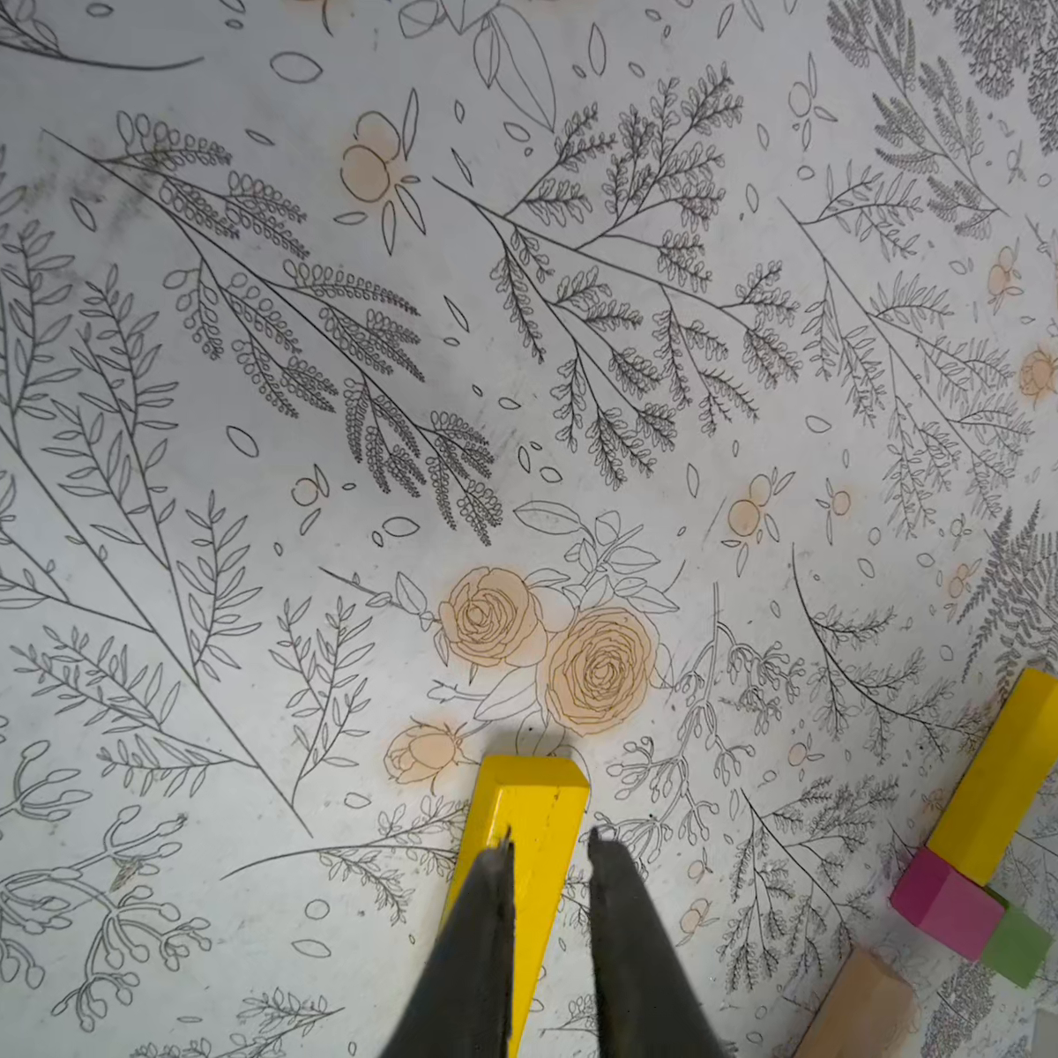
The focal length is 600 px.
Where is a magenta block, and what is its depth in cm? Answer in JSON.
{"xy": [940, 901], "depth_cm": 26.2}
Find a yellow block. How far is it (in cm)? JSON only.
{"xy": [987, 809], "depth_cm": 26.2}
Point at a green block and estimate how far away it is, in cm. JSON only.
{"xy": [1017, 949], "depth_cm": 30.0}
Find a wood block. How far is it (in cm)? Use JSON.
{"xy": [863, 1023], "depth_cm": 26.5}
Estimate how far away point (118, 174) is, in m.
0.12
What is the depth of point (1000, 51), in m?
0.20
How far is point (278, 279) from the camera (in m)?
0.13
